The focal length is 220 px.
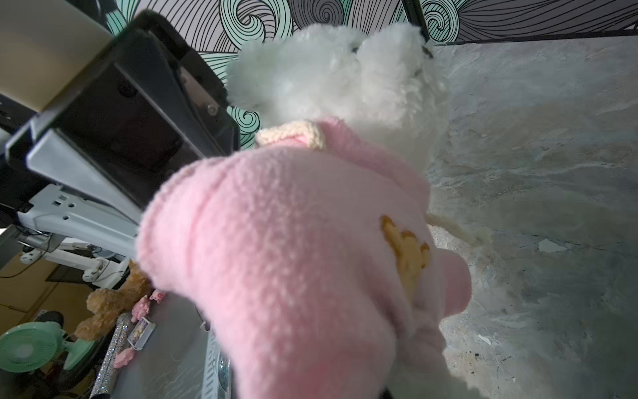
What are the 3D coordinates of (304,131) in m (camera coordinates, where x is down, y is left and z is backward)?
(-0.022, 0.008, -0.081)

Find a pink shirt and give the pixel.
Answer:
[276,258]

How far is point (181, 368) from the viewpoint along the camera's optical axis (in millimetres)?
457

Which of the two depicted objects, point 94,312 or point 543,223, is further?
point 94,312

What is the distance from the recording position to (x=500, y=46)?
0.469 m

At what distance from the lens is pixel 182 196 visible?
53 mm

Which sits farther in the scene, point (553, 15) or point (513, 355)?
point (553, 15)

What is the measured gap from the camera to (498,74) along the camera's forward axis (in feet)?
1.390

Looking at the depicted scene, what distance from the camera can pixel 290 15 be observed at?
57.5cm

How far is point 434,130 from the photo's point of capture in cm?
12.2

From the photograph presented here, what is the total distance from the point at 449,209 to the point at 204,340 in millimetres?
522

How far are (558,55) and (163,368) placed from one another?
946mm

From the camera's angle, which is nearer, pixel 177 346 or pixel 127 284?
pixel 177 346

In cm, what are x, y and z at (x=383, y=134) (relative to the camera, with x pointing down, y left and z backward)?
(-3.0, -2.8, -11.6)

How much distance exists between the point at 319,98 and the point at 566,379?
27.7 cm

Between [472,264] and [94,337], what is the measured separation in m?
0.964

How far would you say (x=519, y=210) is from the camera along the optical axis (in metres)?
0.270

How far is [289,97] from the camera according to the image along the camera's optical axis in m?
0.124
